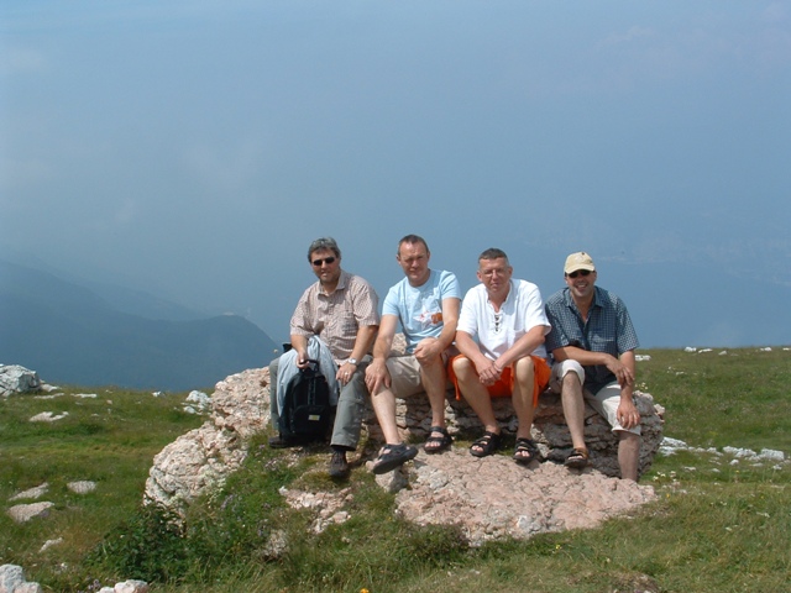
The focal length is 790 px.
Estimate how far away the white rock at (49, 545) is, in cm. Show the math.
Edges: (39, 550), (62, 539)
Real size ≈ 34.6 cm
Apparent size = √((62 - 39)² + (550 - 539)²) = 25 px
Distance = focal length · real size / apparent size = 790 · 34.6 / 25 = 1093.4 cm
